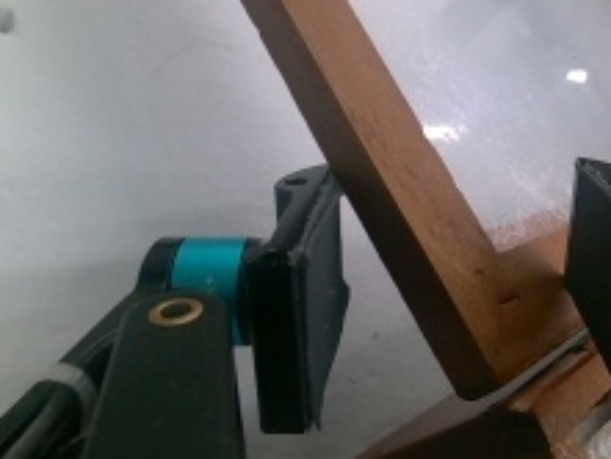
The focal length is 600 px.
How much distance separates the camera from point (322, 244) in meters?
0.082

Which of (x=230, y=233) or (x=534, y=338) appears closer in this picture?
(x=534, y=338)

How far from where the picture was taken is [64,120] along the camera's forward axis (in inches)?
4.96

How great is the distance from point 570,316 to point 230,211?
75mm

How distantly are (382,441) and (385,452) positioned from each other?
2.2 cm

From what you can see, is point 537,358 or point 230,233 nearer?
point 537,358

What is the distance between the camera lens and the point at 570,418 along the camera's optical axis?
0.081 meters

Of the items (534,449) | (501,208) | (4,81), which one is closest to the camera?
(534,449)

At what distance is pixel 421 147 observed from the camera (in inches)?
3.66

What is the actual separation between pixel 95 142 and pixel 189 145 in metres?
0.020

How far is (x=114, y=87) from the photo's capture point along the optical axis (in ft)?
0.447

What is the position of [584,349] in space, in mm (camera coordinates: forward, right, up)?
(87, 43, -19)

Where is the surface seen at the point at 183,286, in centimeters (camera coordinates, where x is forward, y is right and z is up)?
(7.9, -1.5, -0.7)

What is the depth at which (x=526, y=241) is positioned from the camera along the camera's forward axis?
99 millimetres

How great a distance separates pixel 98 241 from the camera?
11.7cm

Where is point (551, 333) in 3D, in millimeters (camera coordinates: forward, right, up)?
(88, 38, -16)

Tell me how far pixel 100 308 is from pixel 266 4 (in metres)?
0.059

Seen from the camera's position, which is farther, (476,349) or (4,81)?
(4,81)

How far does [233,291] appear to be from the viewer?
0.253 feet

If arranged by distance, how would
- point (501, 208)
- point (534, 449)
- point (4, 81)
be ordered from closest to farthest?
point (534, 449), point (501, 208), point (4, 81)

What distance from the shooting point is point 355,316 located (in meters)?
0.140

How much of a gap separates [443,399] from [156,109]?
0.308 feet
